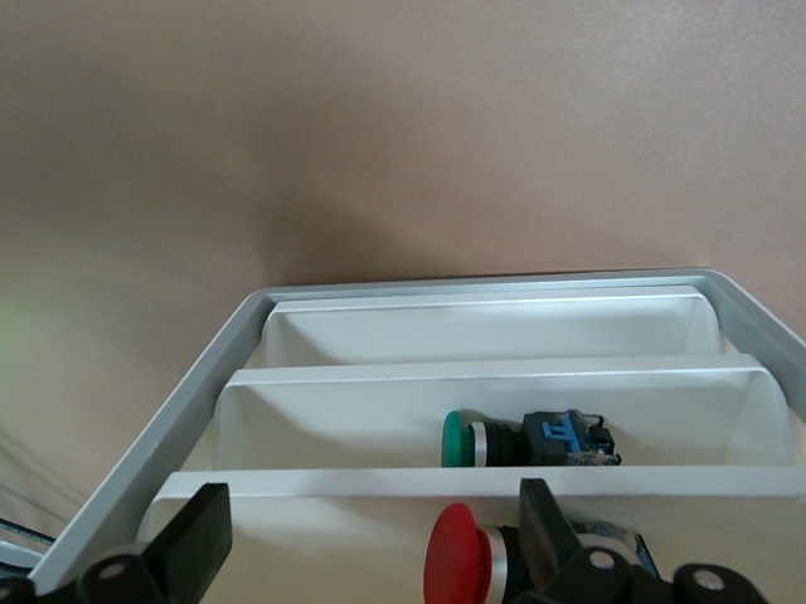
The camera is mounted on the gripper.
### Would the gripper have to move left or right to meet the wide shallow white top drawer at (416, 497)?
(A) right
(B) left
A

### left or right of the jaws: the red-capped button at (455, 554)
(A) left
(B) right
B

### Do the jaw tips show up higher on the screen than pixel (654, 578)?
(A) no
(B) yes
B

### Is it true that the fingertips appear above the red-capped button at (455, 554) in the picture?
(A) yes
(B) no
A

